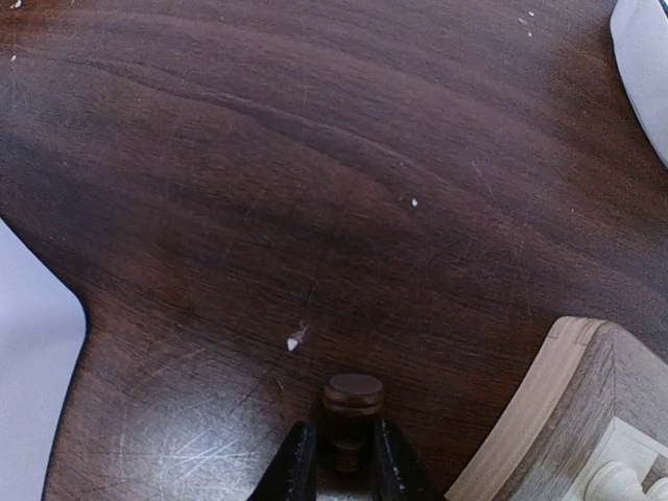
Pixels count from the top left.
Point (x=91, y=406) lies at roughly 9.5 centimeters from the camera.
The camera is separated from point (x=142, y=189) by 10.2 centimeters.
The z-distance from the camera to point (x=438, y=475) is 9.3 centimeters.
Point (x=280, y=173) sits 10.3 centimeters from the camera.
Point (x=337, y=22) lies at roughly 10.8 centimeters from the camera.
The distance of point (x=280, y=173) from point (x=142, y=189) is about 4.7 centimeters.
